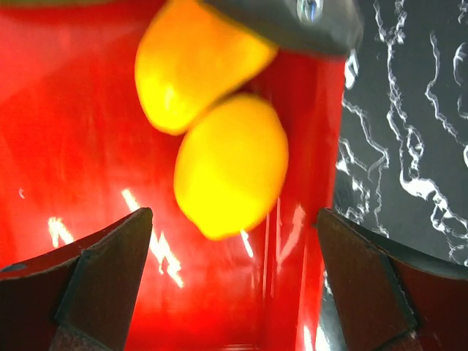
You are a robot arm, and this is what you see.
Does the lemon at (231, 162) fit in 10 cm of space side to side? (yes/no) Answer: yes
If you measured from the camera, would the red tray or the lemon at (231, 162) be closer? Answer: the lemon
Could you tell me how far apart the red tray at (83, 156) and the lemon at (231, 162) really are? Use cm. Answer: 12.2 cm
